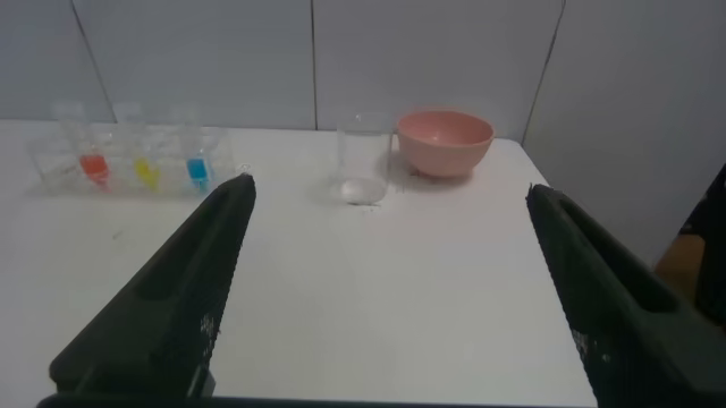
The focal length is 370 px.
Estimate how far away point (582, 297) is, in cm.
9.0
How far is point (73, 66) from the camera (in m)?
0.665
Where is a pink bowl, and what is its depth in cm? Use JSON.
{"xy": [452, 128], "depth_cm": 62.6}
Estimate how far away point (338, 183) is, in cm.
55.0
